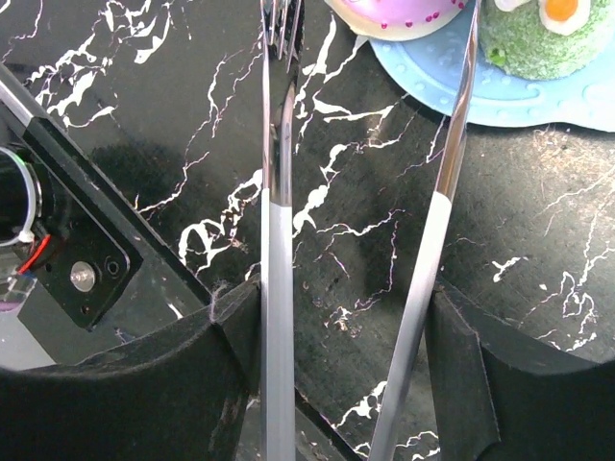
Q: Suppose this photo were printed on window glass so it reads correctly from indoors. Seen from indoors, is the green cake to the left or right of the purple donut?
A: Right
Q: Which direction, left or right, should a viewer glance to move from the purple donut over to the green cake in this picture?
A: Right
